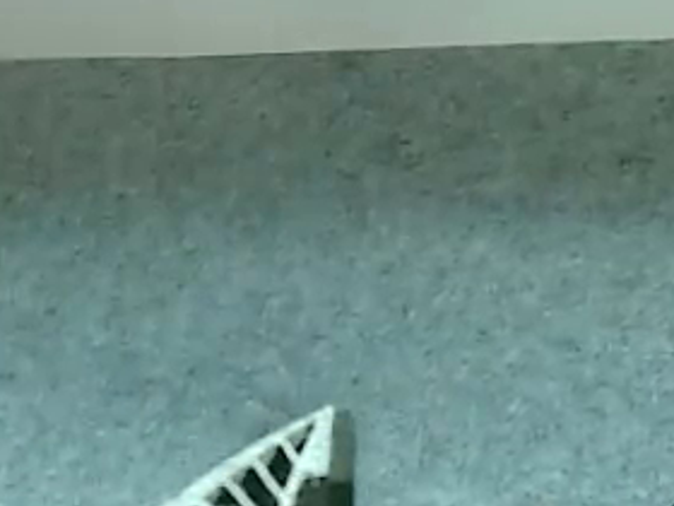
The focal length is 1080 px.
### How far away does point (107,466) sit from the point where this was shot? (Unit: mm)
449 millimetres

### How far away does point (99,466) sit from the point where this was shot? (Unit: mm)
451 millimetres

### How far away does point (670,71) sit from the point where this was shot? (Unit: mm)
470 millimetres

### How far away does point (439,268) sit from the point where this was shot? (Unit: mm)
452 millimetres

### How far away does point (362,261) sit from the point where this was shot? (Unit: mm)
467 millimetres

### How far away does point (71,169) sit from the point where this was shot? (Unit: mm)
555 millimetres

